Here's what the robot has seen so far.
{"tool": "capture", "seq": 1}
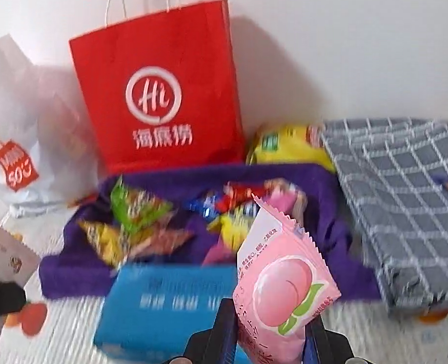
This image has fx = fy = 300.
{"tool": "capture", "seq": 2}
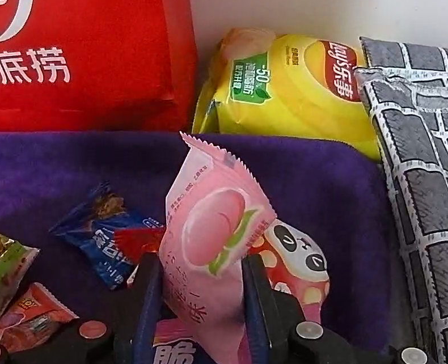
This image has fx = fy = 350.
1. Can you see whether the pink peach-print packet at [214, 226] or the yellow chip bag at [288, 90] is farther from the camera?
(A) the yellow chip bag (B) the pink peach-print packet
(A) the yellow chip bag
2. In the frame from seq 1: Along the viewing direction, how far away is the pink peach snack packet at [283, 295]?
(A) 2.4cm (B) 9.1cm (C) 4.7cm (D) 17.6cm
(B) 9.1cm
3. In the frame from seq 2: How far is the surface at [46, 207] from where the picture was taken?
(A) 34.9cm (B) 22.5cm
(B) 22.5cm
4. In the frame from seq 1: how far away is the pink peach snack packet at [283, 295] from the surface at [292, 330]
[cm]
1.3cm.
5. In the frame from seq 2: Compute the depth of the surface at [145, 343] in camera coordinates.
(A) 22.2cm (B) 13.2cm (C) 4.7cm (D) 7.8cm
(D) 7.8cm
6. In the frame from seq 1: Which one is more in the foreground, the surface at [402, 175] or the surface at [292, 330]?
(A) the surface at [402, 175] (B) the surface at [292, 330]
(B) the surface at [292, 330]
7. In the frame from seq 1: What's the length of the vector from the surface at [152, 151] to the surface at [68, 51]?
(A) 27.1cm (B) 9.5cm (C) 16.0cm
(A) 27.1cm
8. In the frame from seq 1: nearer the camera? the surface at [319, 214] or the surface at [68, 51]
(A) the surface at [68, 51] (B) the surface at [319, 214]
(B) the surface at [319, 214]
